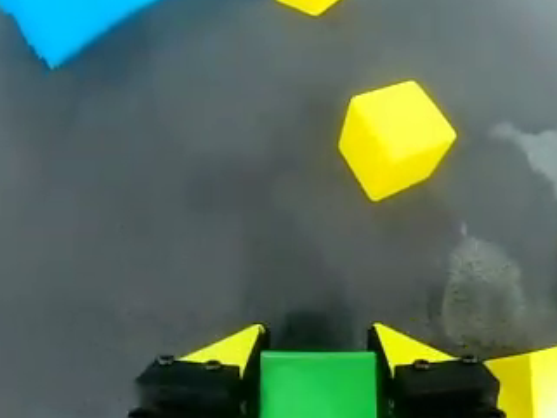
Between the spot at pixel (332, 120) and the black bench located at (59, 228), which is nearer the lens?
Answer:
The black bench located at (59, 228).
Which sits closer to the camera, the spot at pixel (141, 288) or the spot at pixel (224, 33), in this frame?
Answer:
The spot at pixel (141, 288).
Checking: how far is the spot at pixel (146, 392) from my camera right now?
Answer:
71mm.
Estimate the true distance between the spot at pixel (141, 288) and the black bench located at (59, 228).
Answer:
45mm.
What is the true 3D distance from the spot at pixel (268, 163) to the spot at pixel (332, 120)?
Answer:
34mm.
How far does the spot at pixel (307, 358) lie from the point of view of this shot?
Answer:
89mm.
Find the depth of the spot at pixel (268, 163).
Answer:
140mm.
